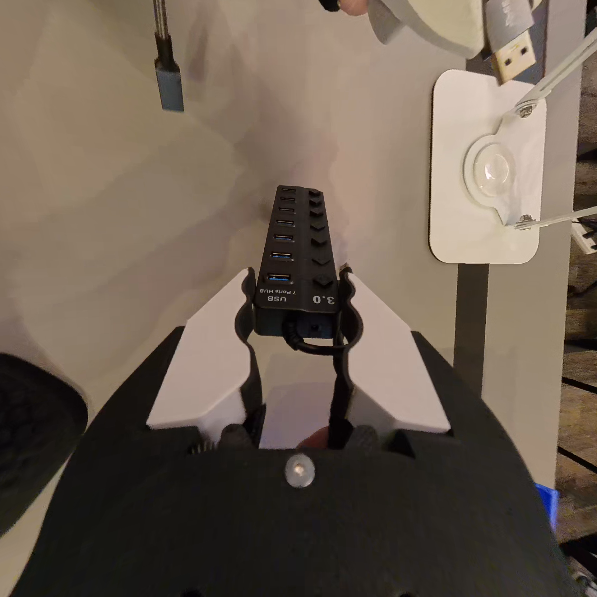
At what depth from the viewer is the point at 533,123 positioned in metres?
0.323

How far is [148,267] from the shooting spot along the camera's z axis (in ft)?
0.818

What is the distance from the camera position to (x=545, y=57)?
1.065 feet

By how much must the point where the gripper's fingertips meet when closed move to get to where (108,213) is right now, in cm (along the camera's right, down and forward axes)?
(-18.2, -6.6, 8.6)

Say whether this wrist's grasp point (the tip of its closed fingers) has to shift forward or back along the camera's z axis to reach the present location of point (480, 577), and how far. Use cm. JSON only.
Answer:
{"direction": "back", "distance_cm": 11.5}

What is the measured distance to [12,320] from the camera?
229 mm

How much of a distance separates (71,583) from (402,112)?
0.394m

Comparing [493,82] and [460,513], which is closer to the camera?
[460,513]

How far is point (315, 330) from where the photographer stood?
5.20 inches

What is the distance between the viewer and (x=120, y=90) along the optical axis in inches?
9.22

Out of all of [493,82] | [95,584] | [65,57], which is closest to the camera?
[95,584]

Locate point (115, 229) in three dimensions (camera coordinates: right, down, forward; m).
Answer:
(-0.177, -0.066, 0.241)

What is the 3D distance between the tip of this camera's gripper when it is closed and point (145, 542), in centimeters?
12.7

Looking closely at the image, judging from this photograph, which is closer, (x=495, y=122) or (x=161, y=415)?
(x=161, y=415)

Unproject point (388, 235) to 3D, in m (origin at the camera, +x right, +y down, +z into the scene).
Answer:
(0.107, -0.075, 0.299)

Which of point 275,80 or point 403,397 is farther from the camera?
point 275,80

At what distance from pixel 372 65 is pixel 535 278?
344mm

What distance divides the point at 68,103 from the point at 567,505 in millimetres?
2688

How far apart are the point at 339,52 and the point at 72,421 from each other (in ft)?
1.508

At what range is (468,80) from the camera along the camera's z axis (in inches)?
11.85

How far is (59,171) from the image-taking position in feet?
0.750

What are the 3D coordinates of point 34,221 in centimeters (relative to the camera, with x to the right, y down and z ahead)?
(-24.0, -7.0, 22.7)

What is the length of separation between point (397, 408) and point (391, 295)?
258 mm

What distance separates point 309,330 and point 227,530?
9.4cm

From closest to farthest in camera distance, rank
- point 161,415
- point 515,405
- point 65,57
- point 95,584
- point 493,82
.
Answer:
point 95,584 → point 161,415 → point 65,57 → point 493,82 → point 515,405

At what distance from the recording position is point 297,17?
26.1 cm

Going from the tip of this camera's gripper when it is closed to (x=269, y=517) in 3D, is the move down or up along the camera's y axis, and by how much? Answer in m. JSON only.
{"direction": "down", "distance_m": 0.053}
